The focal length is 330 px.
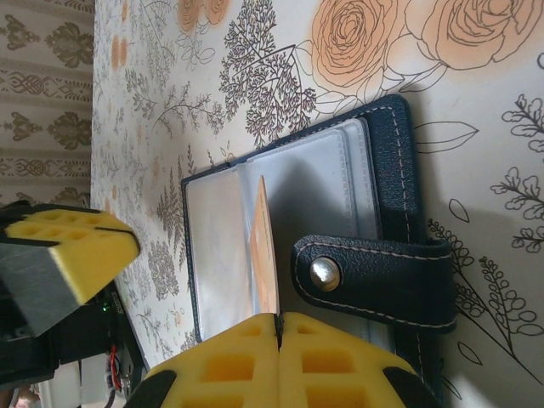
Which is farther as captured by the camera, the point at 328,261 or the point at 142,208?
the point at 142,208

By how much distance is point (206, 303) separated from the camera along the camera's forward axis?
0.197 m

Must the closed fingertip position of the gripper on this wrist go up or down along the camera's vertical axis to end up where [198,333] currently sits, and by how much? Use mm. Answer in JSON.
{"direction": "down", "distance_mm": 47}

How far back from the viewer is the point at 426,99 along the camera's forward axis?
91 millimetres

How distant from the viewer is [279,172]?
138 millimetres

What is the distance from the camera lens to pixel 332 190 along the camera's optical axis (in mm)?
113

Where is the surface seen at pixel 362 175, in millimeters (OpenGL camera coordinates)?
(27, 9, -103)

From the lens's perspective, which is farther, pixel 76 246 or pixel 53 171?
pixel 53 171

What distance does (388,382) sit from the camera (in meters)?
0.057

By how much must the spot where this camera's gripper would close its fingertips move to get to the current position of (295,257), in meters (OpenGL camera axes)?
(0.005, 0.019, -0.011)

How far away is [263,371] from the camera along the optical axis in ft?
0.202

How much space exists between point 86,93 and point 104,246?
0.516m

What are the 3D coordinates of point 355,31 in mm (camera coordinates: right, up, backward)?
(27, 57, -109)

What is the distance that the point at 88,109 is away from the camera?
0.587 meters

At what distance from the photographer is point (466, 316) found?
0.279 ft

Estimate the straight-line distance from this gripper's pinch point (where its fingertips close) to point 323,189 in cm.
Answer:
4.9

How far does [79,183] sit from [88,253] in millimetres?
538

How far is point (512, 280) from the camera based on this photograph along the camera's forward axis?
0.076 metres

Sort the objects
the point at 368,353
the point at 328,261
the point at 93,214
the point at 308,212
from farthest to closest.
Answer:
1. the point at 93,214
2. the point at 308,212
3. the point at 328,261
4. the point at 368,353

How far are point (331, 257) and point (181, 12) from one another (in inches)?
8.19

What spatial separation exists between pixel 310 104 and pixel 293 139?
0.015 metres

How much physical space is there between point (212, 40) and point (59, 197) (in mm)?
572

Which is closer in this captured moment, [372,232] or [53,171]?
[372,232]

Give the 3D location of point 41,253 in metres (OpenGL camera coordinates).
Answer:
(-0.114, -0.025, -0.161)

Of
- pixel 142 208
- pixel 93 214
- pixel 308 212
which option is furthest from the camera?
pixel 142 208

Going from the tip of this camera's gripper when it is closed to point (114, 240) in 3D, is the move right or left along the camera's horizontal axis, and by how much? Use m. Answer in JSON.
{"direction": "left", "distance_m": 0.088}

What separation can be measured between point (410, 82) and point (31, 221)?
20.0 cm
